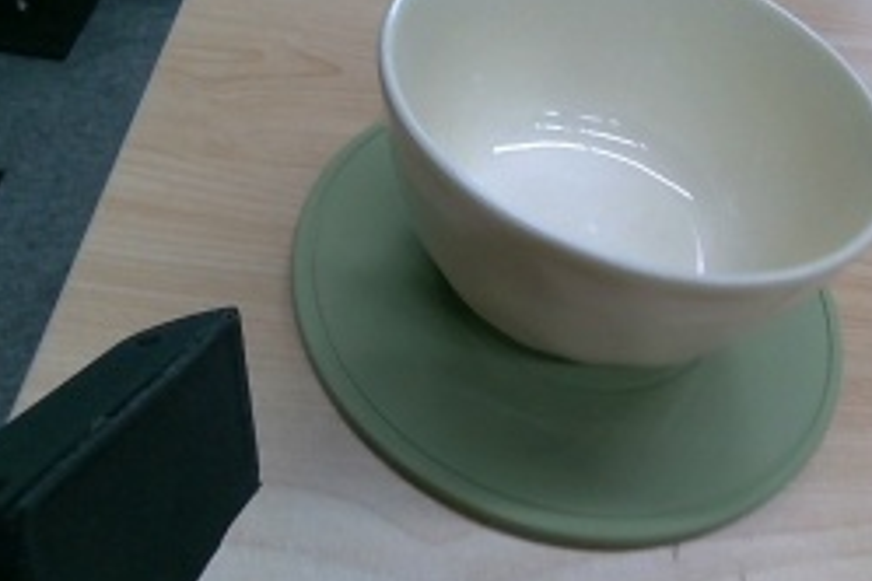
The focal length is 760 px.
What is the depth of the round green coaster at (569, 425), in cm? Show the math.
Real size ≈ 14.0 cm
Edge pixels: (290, 271), (802, 462)
Size in pixels = √((802 - 290)² + (462 - 271)²) = 546 px
Depth = focal length × real size / size in pixels = 760 × 14.0 / 546 = 19.5 cm
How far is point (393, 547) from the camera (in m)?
0.16
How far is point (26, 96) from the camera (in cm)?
102.2
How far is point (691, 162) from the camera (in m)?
0.22
